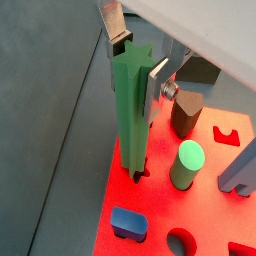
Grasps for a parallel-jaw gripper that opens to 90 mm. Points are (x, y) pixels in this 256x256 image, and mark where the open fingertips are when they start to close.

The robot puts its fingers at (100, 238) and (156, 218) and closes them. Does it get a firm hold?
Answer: Yes

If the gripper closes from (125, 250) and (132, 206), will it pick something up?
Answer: Yes

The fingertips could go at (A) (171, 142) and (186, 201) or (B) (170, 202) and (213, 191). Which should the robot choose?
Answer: A

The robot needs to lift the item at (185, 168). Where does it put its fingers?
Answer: [[167, 154], [201, 184]]

